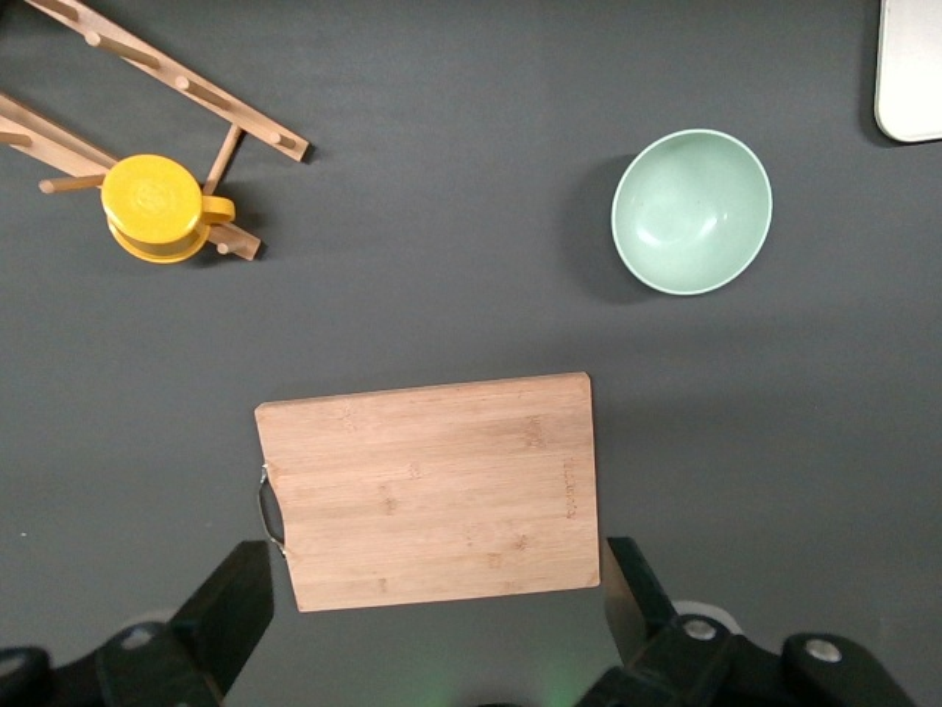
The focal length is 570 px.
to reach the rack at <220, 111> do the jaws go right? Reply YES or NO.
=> NO
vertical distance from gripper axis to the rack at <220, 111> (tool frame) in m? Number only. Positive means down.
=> -0.239
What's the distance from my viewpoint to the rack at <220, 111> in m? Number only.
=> 0.466
